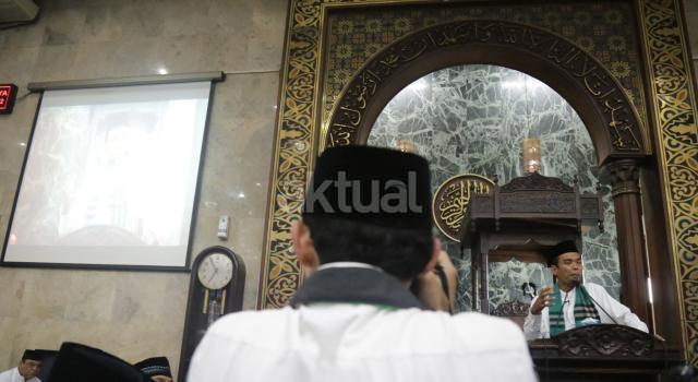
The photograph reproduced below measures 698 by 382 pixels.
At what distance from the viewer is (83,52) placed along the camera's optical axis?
5.21 metres

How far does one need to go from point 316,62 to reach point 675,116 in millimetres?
2818

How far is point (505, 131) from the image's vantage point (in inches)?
272

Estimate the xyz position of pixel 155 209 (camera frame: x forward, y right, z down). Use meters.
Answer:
(4.54, -1.61, 0.15)

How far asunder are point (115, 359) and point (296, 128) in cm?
301

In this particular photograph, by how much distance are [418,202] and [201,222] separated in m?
3.58

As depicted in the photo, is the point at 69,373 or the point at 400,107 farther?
the point at 400,107

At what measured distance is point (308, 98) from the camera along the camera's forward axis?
4.50 metres

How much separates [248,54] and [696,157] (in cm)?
368

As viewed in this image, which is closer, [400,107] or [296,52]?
[296,52]

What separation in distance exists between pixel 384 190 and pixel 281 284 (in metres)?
3.07

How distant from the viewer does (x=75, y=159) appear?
15.9 feet

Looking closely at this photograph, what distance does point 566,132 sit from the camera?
677cm

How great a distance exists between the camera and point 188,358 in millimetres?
3867

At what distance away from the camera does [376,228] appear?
1.03m

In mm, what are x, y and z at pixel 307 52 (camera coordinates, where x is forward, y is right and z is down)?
(4664, -358, -1177)

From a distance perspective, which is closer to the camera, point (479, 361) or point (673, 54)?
point (479, 361)

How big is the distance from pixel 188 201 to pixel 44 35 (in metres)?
2.49

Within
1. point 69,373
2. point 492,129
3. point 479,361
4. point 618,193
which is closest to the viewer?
point 479,361

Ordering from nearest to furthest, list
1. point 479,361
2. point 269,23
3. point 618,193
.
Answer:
1. point 479,361
2. point 618,193
3. point 269,23

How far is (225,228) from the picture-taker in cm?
430

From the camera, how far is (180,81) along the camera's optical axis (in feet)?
15.9

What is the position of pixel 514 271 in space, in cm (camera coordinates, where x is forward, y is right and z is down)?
(632, 191, 93)
